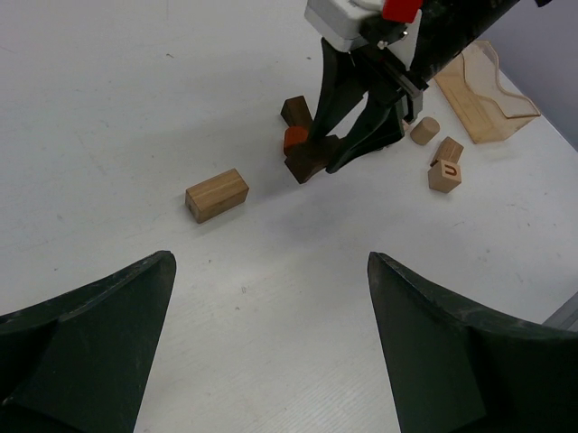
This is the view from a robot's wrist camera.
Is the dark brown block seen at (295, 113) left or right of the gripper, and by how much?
2.0 centimeters right.
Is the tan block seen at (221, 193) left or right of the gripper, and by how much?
5.8 centimeters left.
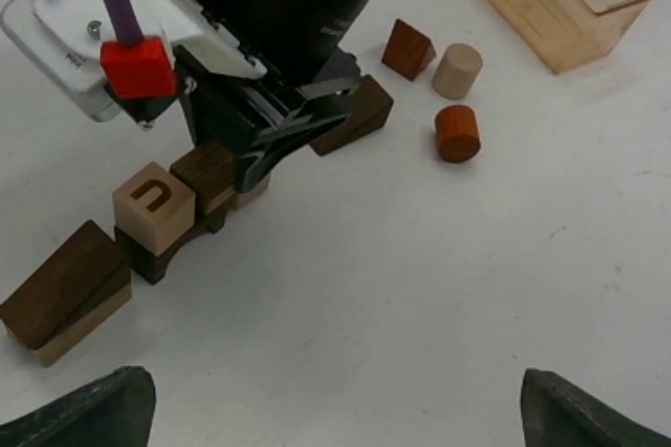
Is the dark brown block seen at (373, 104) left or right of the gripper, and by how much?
1.4 centimeters right.
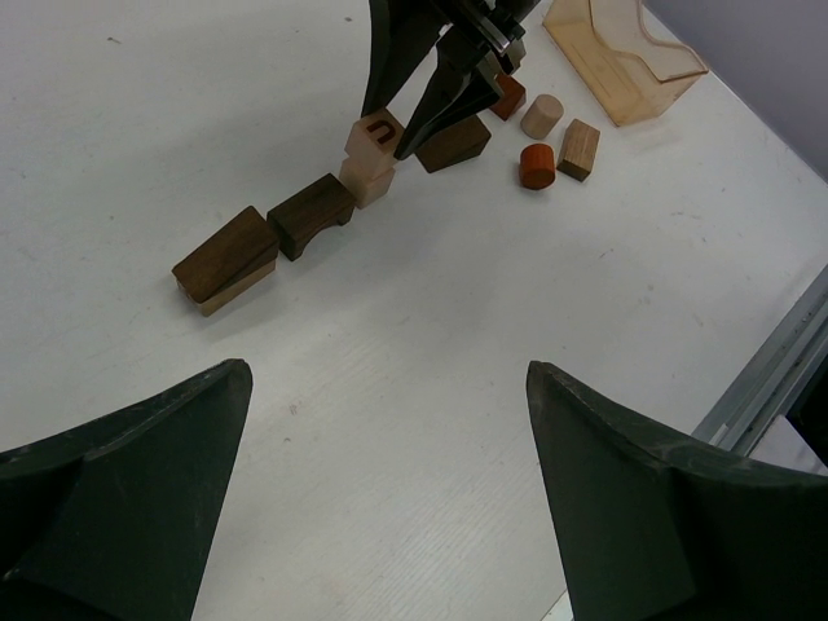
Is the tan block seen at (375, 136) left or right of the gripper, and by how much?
1.5 centimeters left.
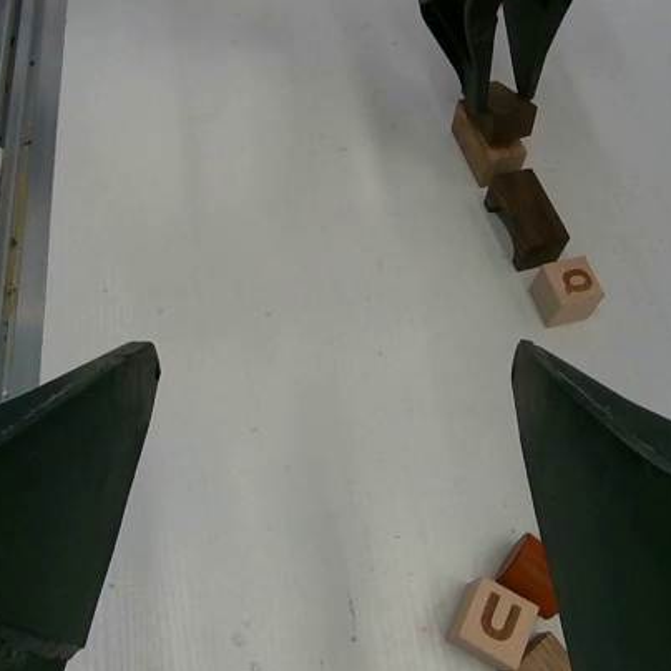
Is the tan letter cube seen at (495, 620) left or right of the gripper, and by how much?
6.8 centimeters right.
